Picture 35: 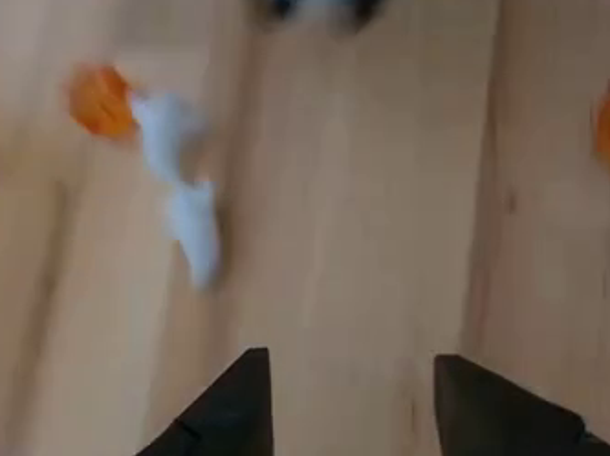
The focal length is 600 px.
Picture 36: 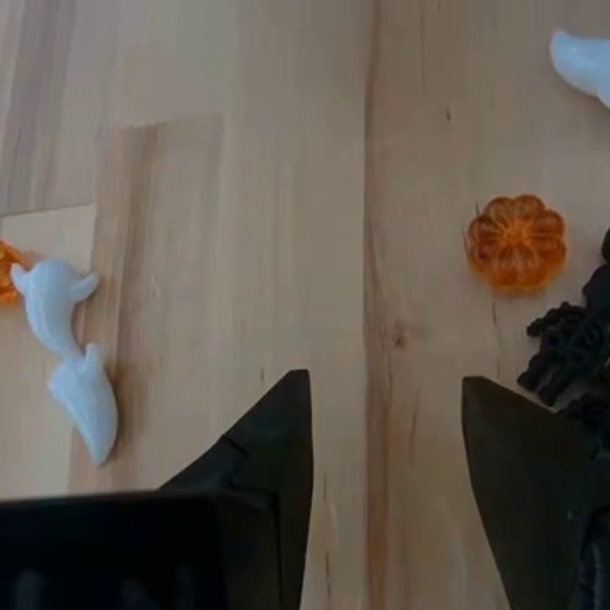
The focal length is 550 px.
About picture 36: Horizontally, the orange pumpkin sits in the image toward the right.
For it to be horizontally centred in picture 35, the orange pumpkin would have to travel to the right.
